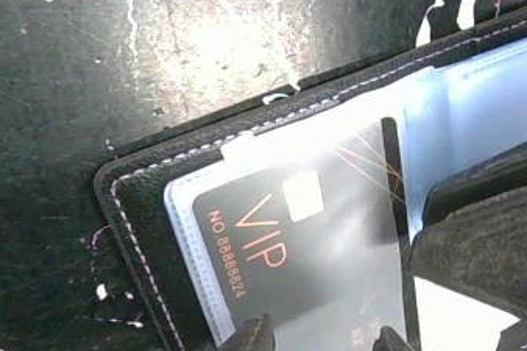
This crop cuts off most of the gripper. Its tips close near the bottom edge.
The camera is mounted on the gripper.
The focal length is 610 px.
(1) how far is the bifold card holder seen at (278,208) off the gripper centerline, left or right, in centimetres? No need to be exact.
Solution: 1 cm to the left
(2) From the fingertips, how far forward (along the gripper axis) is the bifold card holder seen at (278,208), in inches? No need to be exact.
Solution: 1 in
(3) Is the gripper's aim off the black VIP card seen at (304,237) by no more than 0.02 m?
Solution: yep
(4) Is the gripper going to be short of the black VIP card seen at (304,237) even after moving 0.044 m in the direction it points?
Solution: nope
